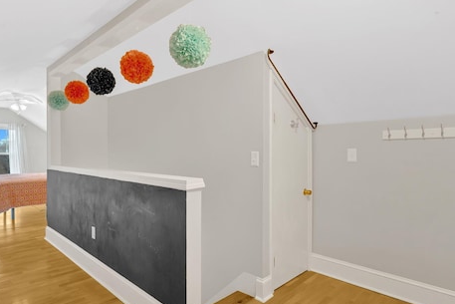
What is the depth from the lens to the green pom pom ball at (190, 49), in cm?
171.4
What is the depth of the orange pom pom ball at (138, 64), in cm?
194.7
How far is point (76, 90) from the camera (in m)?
2.756
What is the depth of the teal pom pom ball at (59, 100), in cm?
311.3
